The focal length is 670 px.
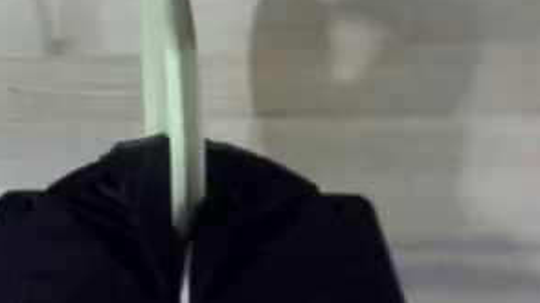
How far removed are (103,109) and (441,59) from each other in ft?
0.734

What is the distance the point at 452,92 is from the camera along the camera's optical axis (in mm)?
441

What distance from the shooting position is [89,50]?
1.472 ft

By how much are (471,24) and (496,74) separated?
35 millimetres

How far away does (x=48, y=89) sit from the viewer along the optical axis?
0.453 metres

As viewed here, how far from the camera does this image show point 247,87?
17.60 inches

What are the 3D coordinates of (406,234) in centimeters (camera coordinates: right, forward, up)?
(8.6, 45.4, -5.3)

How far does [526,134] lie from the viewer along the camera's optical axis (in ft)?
1.451

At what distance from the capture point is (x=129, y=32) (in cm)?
44.5

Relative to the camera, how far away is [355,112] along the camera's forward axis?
44.6 cm

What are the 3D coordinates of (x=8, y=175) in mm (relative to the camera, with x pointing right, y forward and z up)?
(-187, 463, -18)

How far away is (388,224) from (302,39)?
13.3 centimetres

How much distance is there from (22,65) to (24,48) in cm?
1.2

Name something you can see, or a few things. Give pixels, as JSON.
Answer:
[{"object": "cream-yellow plate", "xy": [169, 61]}]

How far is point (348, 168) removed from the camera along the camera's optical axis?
45.1cm
